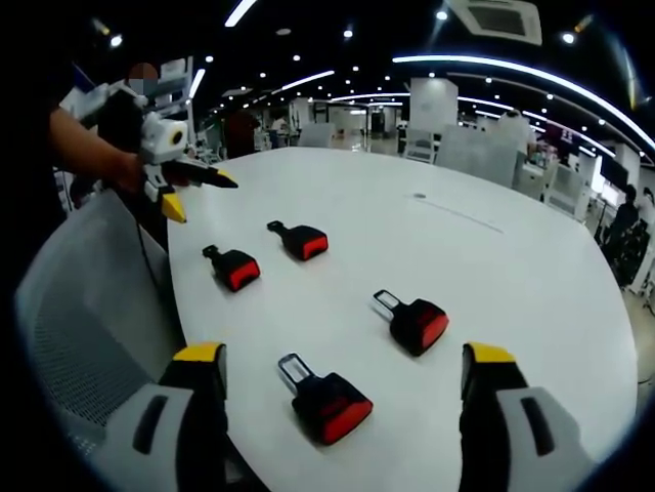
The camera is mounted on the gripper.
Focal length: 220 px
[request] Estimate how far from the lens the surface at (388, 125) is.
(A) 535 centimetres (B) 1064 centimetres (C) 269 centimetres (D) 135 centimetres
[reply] A
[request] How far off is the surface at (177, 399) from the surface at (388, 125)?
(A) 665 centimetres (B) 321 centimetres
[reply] A
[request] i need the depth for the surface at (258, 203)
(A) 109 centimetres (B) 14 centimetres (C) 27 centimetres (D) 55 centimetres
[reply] D
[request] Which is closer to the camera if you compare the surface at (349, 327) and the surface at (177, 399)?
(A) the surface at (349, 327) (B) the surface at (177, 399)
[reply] B
